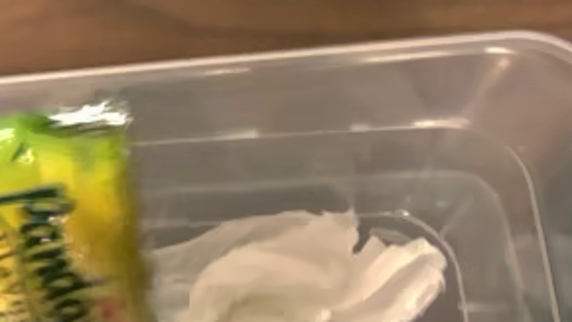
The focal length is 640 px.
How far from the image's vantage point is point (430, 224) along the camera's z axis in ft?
0.769

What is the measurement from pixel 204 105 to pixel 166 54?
4.54 inches

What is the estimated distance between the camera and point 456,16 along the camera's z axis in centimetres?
27.7

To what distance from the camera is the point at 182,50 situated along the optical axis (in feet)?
0.912

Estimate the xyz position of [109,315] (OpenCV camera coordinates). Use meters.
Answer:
(-0.048, 0.042, 0.169)

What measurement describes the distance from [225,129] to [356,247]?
0.072 m

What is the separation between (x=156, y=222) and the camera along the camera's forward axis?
0.235 metres

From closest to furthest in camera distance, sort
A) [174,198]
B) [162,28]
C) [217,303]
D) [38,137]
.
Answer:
[38,137]
[217,303]
[174,198]
[162,28]

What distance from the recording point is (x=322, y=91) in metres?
0.168

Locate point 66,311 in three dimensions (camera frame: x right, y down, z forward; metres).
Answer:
(-0.058, 0.040, 0.162)

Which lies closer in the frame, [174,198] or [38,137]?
[38,137]

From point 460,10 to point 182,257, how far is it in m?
0.155

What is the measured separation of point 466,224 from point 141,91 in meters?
0.131

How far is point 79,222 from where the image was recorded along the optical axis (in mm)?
161

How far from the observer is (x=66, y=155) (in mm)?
157

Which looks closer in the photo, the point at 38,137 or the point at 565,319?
the point at 38,137

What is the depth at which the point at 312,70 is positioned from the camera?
0.157m

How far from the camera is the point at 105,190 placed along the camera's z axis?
6.51 inches

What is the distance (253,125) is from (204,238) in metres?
0.052

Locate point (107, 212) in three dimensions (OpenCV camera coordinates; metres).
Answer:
(-0.048, 0.014, 0.167)

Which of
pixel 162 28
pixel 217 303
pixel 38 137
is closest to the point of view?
pixel 38 137

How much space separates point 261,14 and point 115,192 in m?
0.139

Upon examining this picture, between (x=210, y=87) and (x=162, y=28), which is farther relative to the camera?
(x=162, y=28)
